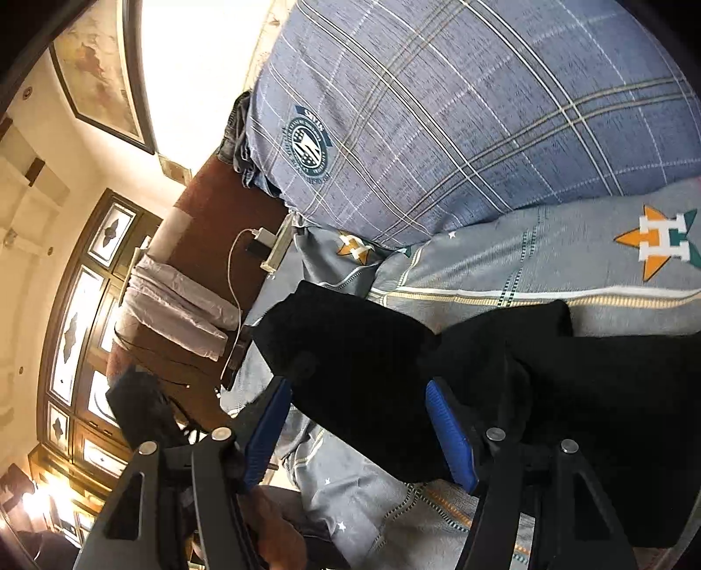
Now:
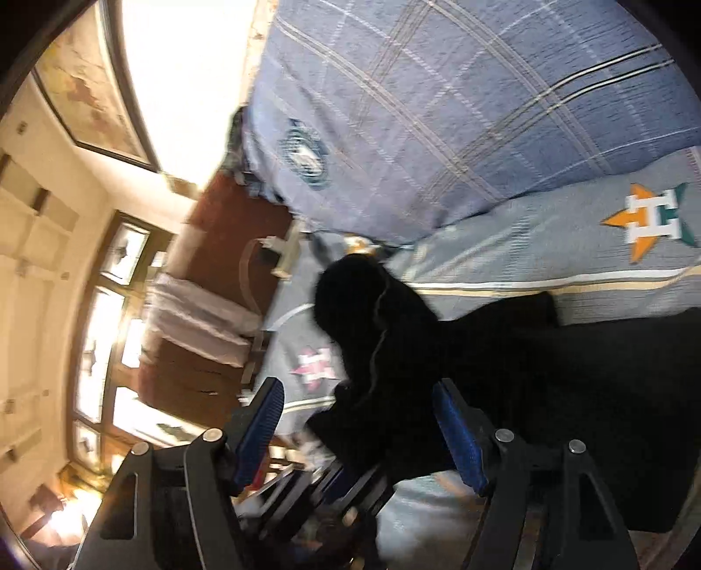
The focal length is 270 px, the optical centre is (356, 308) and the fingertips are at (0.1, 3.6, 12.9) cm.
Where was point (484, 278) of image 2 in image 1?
[486, 286]
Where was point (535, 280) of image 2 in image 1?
[541, 291]
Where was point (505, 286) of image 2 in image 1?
[508, 295]
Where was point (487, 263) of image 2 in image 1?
[490, 271]
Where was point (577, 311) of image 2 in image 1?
[586, 325]
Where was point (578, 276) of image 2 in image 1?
[588, 290]
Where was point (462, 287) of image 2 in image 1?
[462, 294]
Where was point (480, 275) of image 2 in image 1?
[482, 283]
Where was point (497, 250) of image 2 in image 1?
[501, 259]
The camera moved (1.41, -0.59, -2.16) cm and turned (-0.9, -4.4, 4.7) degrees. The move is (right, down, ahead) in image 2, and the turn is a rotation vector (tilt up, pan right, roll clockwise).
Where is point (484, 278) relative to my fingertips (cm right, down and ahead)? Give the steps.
In image 1: (486, 286)
Lens distortion: small
Corrected for the turn = (486, 286) rotated by (0.9, 4.4, -4.7) degrees = (510, 269)
Parallax in x = 510 - 484 = 26 px
Pixels from centre = 510 - 356 = 154 px
Depth = (focal length * move right - pixels from centre * move ahead) / parallax = (270 * 1.41 - 154 * (-2.16)) / 26 = (380.7 - (-332.64)) / 26 = 713.34 / 26 = 27.4 cm
Right of the camera: about 14.2 cm
Down from the camera: about -3.3 cm
Offset = (right, down, depth) - fingertips = (14.2, -3.3, 27.4) - (0.1, 3.6, 12.9) = (14.1, -6.9, 14.5) cm
If I closed now, would that point be between the fingertips? no
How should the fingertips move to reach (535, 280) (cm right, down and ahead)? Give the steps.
In image 1: (541, 291)
Lens distortion: too large to triangulate
Depth by eye: about 20.8 cm
Right of the camera: about 16.5 cm
Down from the camera: about -2.6 cm
Offset = (right, down, depth) - fingertips = (16.5, -2.6, 20.8) - (0.1, 3.6, 12.9) = (16.4, -6.2, 7.9) cm
If I closed now, would that point be between the fingertips? no
